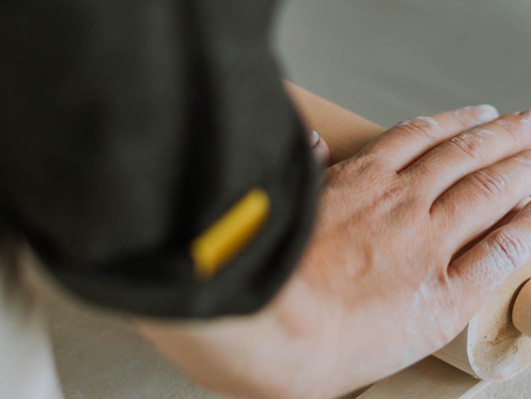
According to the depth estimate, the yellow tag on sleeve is 17.2 inches from the camera.
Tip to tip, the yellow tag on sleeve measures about 1.3 inches.
